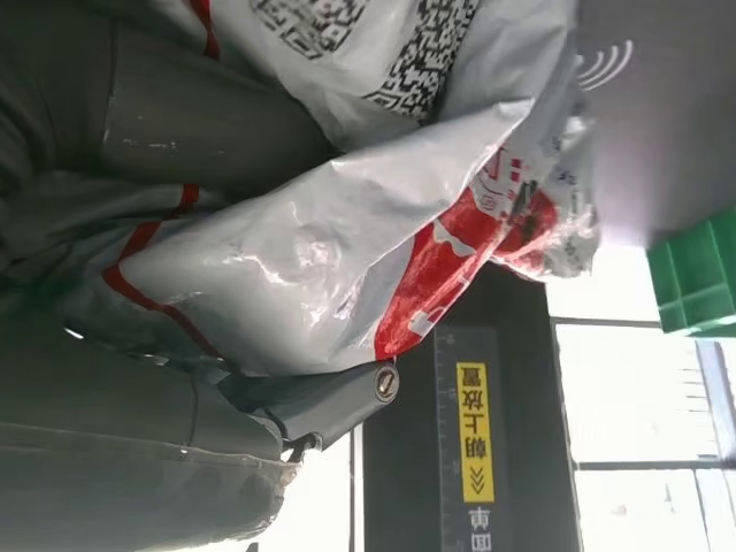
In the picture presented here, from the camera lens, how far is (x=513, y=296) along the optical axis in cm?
35.4

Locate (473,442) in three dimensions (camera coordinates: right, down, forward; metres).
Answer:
(0.067, 0.106, 0.315)

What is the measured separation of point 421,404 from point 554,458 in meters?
0.09

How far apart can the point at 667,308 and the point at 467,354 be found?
214 millimetres

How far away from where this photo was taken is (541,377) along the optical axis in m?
0.34

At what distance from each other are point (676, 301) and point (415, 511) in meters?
0.29

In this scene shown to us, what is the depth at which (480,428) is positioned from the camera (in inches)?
12.54

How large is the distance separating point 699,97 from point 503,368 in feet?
0.63

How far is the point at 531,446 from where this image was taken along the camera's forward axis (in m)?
0.32

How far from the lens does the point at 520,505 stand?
0.999 ft

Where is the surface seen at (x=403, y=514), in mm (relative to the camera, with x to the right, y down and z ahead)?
(21, 144, 296)

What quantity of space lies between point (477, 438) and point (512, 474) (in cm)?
3.0

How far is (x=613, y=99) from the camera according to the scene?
26.8cm

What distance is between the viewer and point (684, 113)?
11.06 inches

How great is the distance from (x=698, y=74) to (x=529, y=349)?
0.606 ft

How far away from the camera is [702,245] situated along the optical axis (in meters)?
0.41

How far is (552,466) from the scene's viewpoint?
31.7cm

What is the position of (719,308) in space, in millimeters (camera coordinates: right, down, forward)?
(268, 25, 383)
